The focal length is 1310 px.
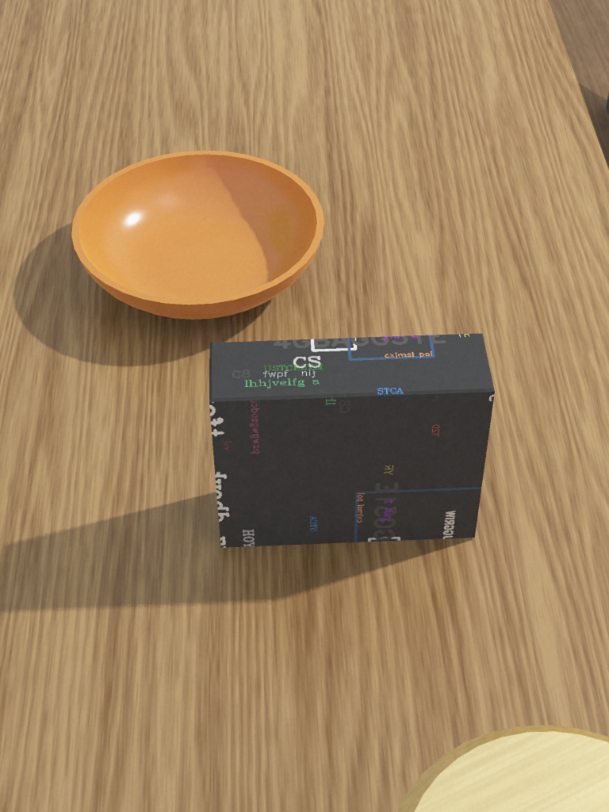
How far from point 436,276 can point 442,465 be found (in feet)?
0.501

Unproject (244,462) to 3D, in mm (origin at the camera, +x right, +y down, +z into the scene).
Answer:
(-20, 19, 430)

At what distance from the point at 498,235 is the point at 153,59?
228 millimetres

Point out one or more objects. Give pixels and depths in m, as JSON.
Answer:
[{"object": "box", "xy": [349, 438], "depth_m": 0.424}]

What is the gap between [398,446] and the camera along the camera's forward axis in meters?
0.428

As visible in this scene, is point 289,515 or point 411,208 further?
point 411,208

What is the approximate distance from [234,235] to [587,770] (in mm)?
352

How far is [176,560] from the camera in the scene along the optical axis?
45.8 centimetres

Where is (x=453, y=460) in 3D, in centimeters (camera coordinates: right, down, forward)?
(4.9, 1.8, 43.4)

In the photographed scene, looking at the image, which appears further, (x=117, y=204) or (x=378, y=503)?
(x=117, y=204)

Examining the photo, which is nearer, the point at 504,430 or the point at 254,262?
the point at 504,430

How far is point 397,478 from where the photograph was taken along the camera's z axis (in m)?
0.439

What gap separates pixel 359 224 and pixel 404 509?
0.185 metres

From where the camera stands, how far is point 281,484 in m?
0.439

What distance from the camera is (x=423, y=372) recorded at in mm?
417

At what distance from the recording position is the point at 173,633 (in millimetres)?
437

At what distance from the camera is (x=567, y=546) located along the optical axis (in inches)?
18.17

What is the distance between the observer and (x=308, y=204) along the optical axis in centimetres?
56.5
